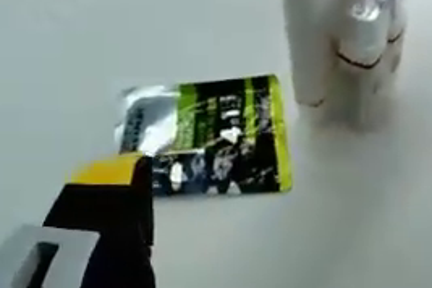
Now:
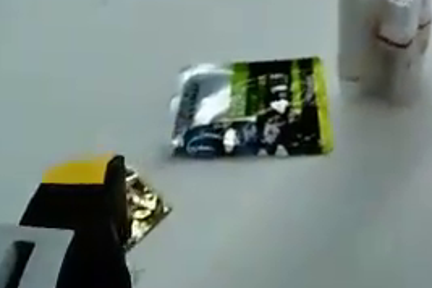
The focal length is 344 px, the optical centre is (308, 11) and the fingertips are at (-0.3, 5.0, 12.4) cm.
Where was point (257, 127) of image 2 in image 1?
[206, 160]
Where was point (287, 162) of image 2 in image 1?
[240, 201]
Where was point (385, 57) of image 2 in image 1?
[349, 78]
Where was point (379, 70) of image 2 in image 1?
[343, 92]
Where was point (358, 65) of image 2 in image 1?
[318, 87]
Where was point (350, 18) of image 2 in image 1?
[302, 33]
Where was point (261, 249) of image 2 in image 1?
out of view
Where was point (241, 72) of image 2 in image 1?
[189, 94]
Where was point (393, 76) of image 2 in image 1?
[359, 101]
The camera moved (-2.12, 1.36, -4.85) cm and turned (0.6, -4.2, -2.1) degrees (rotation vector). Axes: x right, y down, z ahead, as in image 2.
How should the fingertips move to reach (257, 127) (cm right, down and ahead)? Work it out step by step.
Same point in image 1: (206, 160)
Lens distortion: too large to triangulate
Estimated depth ≈ 30.7 cm
Right of the camera ≈ -4.7 cm
Down from the camera ≈ 10.8 cm
From the fingertips = (right, down, depth) - fingertips = (-4.7, 10.8, 30.7) - (-0.3, 5.0, 12.4) = (-4.4, 5.8, 18.3) cm
Between the fingers? no
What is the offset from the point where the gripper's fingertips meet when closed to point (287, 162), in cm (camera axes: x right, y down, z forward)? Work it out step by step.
Same point in image 1: (240, 201)
Lens distortion: too large to triangulate
Estimated depth ≈ 27.8 cm
Right of the camera ≈ -1.8 cm
Down from the camera ≈ 13.1 cm
From the fingertips = (right, down, depth) - fingertips = (-1.8, 13.1, 27.8) - (-0.3, 5.0, 12.4) = (-1.5, 8.1, 15.4) cm
Between the fingers? no
